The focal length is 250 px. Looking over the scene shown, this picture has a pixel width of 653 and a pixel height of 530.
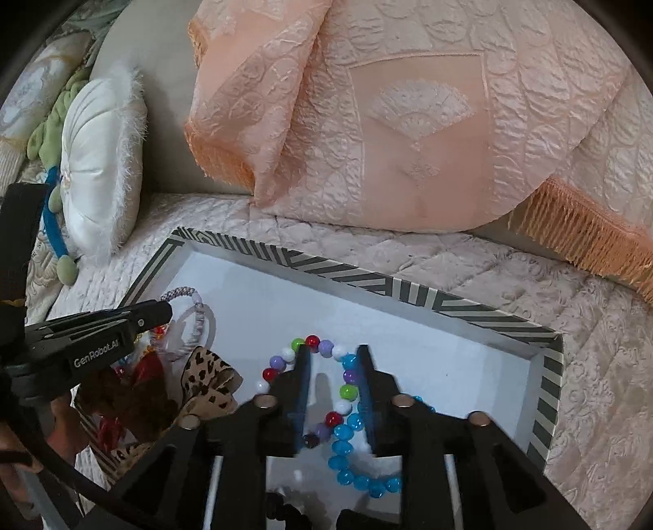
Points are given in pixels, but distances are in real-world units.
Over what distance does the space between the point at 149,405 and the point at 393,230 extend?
0.769ft

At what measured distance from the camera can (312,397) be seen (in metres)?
0.142

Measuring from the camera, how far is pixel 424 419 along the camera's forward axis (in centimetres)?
6.8

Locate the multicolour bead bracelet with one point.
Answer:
(322,347)

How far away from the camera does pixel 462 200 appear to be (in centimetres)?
14.6

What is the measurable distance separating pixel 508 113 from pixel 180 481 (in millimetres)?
204

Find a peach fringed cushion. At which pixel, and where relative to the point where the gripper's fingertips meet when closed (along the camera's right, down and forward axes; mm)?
(408,122), offset (51, -146, 3)

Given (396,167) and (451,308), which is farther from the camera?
(396,167)

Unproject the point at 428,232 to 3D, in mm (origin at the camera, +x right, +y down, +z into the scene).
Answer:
(81, -47, 189)

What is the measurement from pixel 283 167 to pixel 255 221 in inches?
2.96

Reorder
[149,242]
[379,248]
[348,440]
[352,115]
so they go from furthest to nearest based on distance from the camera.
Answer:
[149,242], [379,248], [352,115], [348,440]

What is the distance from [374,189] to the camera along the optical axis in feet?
0.593

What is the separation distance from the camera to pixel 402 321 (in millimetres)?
157

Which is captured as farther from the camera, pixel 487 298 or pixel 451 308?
pixel 487 298

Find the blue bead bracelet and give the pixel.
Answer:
(347, 448)

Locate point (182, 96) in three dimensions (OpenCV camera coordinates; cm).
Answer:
(-20.4, -26.9, 22.7)

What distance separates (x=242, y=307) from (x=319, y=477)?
0.445 feet

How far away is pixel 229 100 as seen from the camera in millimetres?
153

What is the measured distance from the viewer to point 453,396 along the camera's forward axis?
0.124m

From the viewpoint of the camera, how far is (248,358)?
0.542 ft
